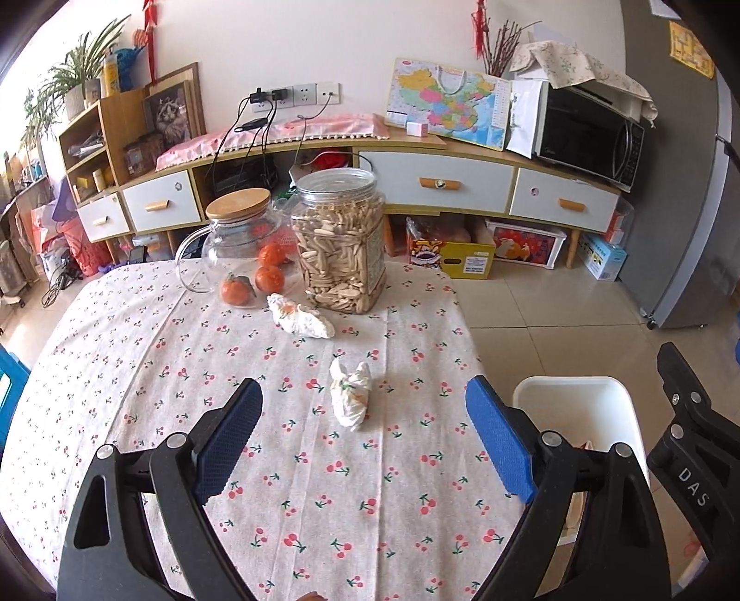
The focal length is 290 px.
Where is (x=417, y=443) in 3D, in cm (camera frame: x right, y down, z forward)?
(4.6, 11.8, 22.3)

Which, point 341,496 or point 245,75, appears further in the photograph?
point 245,75

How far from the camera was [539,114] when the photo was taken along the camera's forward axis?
0.553m

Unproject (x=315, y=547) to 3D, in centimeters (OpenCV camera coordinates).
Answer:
(-3.7, 18.3, 15.6)

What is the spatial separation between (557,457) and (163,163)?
1.182m

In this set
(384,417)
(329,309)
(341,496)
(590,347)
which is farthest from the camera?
(590,347)

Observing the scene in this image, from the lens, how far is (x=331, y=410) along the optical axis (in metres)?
0.250

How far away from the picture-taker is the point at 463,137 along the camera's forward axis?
31.32 inches

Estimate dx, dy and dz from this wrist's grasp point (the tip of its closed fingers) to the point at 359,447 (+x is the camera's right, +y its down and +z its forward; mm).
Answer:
(-4, 85, 92)

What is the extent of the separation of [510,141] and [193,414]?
1.058 meters

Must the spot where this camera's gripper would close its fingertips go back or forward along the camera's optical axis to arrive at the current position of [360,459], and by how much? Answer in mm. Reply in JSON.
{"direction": "forward", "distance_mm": 83}

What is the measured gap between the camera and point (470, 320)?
30.06 inches

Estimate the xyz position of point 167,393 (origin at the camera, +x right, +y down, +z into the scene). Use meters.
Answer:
(-0.220, 0.098, 0.253)

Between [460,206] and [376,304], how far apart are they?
627 millimetres

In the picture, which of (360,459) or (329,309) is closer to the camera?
(360,459)

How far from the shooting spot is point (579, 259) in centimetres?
101.2

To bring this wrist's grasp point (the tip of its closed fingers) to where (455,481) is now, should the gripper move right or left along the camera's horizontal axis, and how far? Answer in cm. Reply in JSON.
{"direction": "right", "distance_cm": 7.6}

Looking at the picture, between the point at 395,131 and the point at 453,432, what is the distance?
86.4 cm

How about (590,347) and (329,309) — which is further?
(590,347)

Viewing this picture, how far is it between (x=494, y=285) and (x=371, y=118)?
2.203 feet

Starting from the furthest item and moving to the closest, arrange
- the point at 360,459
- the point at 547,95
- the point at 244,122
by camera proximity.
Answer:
the point at 244,122
the point at 547,95
the point at 360,459

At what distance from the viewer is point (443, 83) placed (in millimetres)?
727

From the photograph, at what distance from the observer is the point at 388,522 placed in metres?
0.172

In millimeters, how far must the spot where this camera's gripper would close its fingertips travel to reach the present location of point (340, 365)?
132

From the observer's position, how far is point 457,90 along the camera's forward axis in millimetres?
725

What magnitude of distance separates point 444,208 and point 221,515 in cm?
88.9

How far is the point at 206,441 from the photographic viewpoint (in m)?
0.069
